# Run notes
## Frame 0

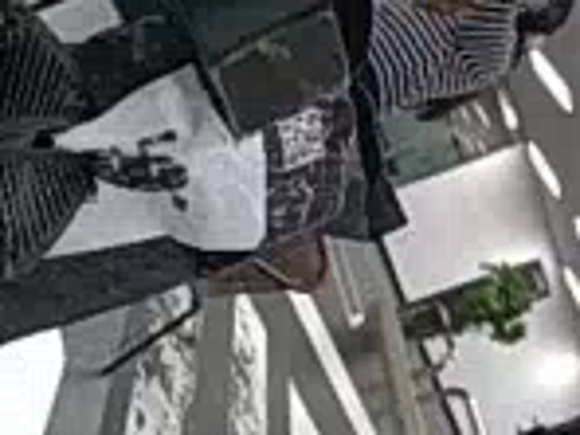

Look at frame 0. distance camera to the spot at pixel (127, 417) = 2.74 metres
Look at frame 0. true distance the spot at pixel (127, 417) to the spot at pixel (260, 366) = 1.63 metres
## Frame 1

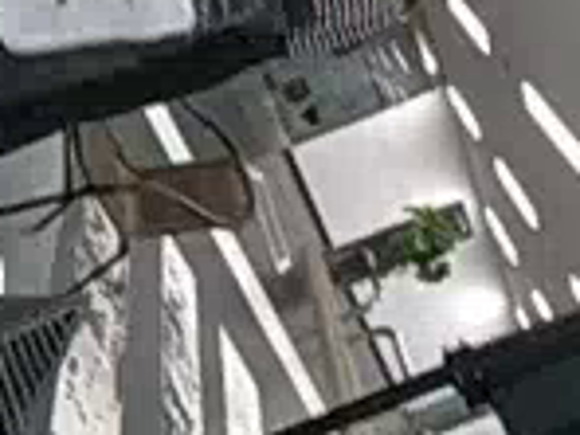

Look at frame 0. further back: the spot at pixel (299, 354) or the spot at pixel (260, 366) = The spot at pixel (299, 354)
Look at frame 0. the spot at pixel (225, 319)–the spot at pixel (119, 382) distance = 1.30 metres
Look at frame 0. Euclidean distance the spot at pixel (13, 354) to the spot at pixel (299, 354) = 4.57 metres
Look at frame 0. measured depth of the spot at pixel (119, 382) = 2.77 metres
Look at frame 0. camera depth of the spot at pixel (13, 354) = 0.72 metres
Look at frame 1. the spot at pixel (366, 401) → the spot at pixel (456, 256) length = 7.23 metres
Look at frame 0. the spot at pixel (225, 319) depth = 4.05 metres
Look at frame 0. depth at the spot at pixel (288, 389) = 4.68 metres
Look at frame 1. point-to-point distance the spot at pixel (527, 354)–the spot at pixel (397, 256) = 7.21 metres
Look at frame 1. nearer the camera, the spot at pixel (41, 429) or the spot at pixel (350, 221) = The spot at pixel (41, 429)
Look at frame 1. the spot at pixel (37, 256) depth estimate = 2.88 metres
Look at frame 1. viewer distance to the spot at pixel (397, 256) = 9.03 metres
